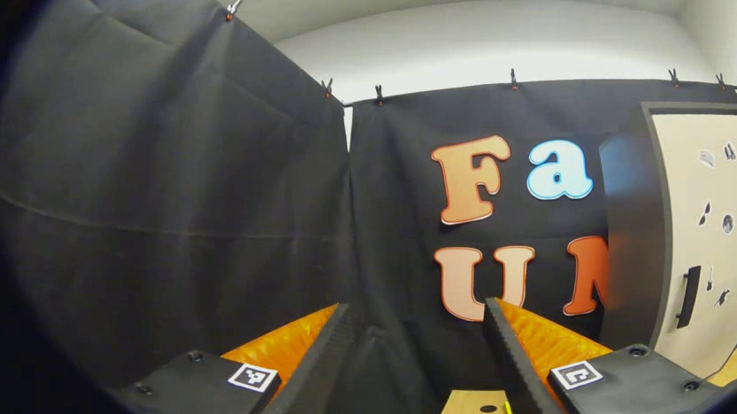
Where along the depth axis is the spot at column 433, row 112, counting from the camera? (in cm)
107 centimetres
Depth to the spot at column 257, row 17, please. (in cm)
206 centimetres
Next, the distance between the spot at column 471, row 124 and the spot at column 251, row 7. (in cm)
252 centimetres
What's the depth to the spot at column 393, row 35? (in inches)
77 inches
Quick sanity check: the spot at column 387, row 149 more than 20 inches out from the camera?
yes
